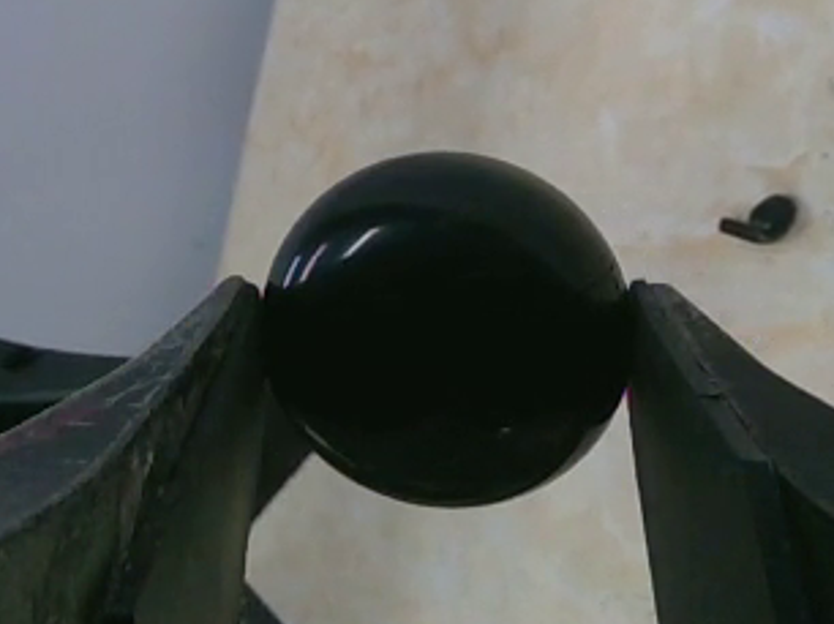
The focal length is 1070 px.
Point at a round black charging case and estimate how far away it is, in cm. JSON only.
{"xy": [445, 325], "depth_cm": 13.2}
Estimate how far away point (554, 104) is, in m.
0.486
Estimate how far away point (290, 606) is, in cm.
59.9
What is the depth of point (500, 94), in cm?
52.0
